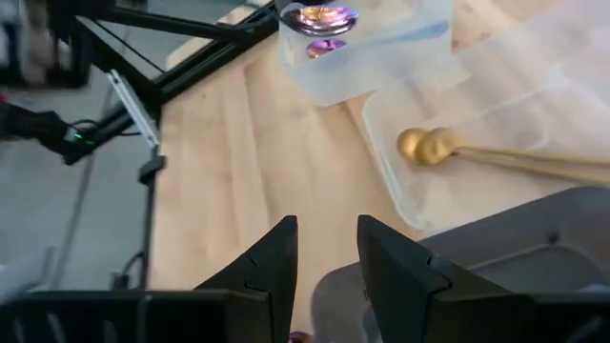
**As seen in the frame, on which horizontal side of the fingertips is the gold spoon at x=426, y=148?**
Right.

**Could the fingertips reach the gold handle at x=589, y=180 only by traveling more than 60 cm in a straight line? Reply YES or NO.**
NO.

